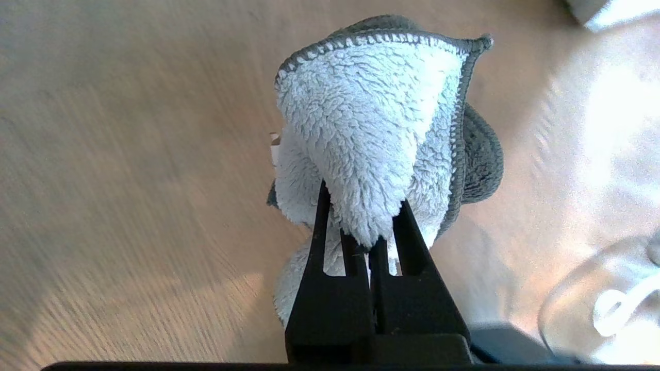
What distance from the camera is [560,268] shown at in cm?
69.0

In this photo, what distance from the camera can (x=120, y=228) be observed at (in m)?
0.323

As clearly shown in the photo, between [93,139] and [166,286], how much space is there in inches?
6.66

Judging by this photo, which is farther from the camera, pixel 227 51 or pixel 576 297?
pixel 576 297

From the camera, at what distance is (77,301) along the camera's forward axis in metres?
0.334

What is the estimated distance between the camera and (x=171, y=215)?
329mm

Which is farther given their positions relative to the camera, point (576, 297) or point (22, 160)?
point (576, 297)

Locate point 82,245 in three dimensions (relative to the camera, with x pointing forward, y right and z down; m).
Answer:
(0.320, -0.240, 0.053)

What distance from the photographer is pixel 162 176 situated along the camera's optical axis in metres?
0.314

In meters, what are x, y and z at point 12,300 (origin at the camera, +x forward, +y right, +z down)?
(0.312, -0.299, 0.104)

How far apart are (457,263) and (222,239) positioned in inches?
12.62

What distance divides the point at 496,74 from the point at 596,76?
23.9 cm

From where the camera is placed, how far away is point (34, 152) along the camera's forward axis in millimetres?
279

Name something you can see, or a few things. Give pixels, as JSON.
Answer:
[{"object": "cloth", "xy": [371, 114]}]

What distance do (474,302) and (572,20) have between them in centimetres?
43.6

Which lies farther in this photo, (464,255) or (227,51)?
(464,255)

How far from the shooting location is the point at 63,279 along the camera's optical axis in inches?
12.74

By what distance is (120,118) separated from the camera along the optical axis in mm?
281
